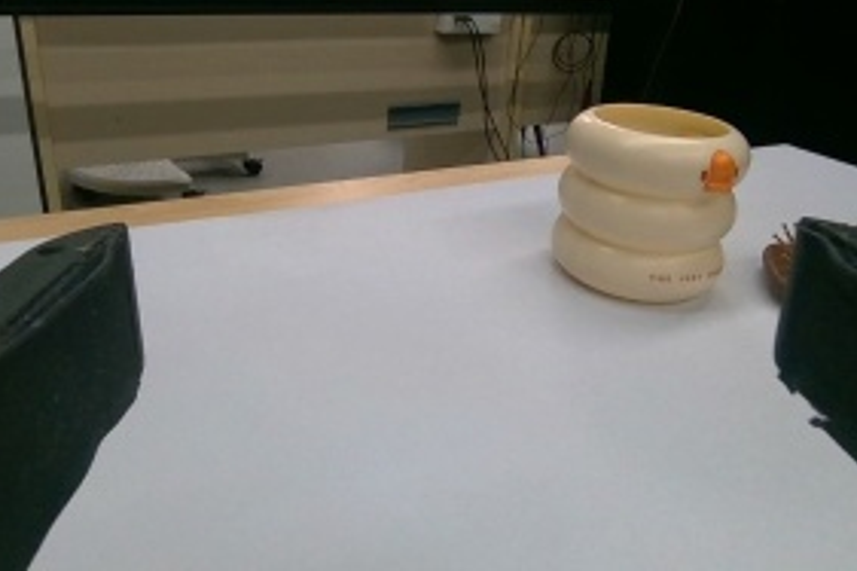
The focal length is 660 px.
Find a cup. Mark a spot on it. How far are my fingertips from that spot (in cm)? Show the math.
Where the fingertips would meet: pixel (449, 242), depth ≈ 11.2 cm
Cup: pixel (660, 157), depth ≈ 34.7 cm
Forward = object depth - fingertip depth = 34.7 - 11.2 = 23.5 cm
Right of the fingertips ≈ 13.4 cm
Down from the fingertips ≈ -3.1 cm
Straight-line distance = √(forward² + right² + down²) = √(23.5² + 13.4² + (-3.1)²) = 27.2 cm
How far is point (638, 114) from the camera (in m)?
0.42
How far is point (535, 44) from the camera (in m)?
1.78
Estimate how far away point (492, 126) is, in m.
1.82
